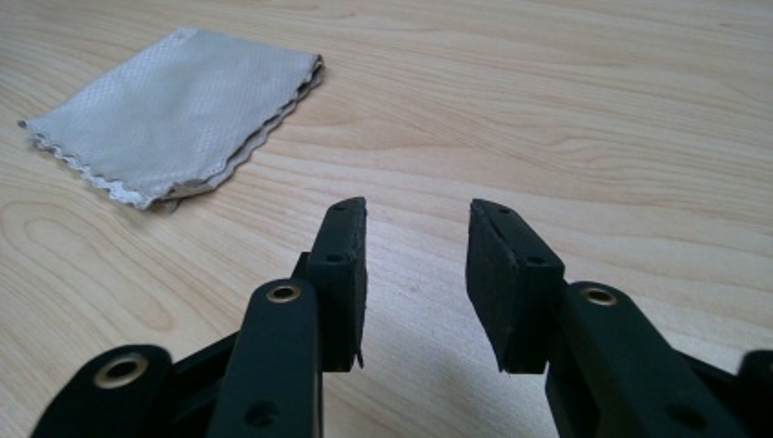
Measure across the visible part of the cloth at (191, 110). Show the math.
True size ≈ 13.3 cm
Edges: (82, 175), (294, 50)
Size in the image = √((294 - 82)² + (175 - 50)²) = 246 px
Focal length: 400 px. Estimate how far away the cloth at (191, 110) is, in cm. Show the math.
Depth = focal length × true size / size in the image = 400 × 13.3 / 246 = 21.6 cm
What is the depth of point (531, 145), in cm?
18.5
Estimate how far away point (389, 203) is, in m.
0.171
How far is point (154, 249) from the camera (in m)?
0.167
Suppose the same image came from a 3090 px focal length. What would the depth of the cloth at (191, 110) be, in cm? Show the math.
Depth = focal length × true size / size in the image = 3090 × 13.3 / 246 = 167.1 cm
